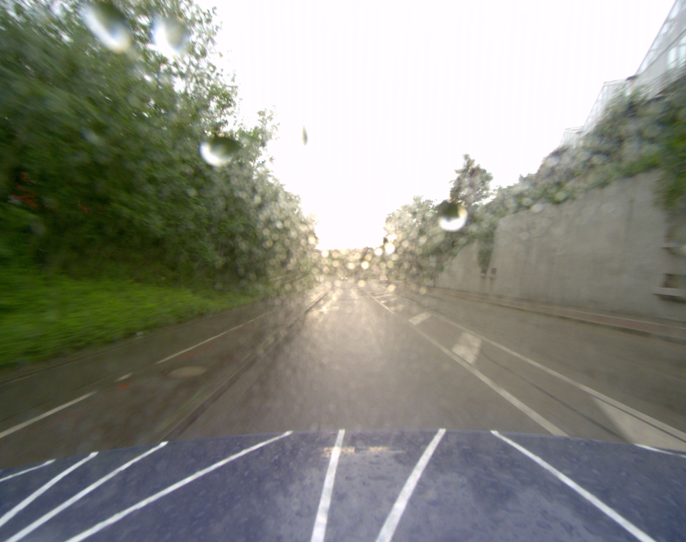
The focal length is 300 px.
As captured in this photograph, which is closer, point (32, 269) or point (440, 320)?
point (32, 269)

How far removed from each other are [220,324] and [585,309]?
45.7ft

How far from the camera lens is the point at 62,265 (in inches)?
382

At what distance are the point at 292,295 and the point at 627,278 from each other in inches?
802

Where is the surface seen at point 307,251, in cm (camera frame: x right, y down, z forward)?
(-392, -204, 3242)

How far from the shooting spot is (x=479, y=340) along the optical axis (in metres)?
8.91

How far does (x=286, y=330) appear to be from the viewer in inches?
343

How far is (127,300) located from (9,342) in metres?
3.69

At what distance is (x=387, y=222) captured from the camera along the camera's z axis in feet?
172

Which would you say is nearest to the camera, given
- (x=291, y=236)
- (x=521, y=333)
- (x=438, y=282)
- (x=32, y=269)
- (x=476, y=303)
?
(x=32, y=269)

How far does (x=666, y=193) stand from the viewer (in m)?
9.40

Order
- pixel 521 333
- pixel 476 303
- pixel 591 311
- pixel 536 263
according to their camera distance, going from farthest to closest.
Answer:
pixel 476 303, pixel 536 263, pixel 591 311, pixel 521 333

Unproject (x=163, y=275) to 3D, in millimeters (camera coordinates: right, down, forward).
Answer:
(-8629, 223, 14206)

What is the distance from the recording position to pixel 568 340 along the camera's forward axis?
8.99 metres

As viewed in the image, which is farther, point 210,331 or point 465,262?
point 465,262

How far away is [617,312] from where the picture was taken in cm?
1046

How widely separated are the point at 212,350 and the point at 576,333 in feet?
35.5

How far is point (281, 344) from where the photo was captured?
7.36 metres

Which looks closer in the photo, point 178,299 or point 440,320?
point 178,299

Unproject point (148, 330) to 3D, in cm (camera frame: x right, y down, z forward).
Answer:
(-462, 141, 699)

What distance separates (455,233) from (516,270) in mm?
8976

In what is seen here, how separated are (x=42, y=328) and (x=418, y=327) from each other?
32.4ft

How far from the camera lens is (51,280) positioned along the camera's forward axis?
8.32 metres
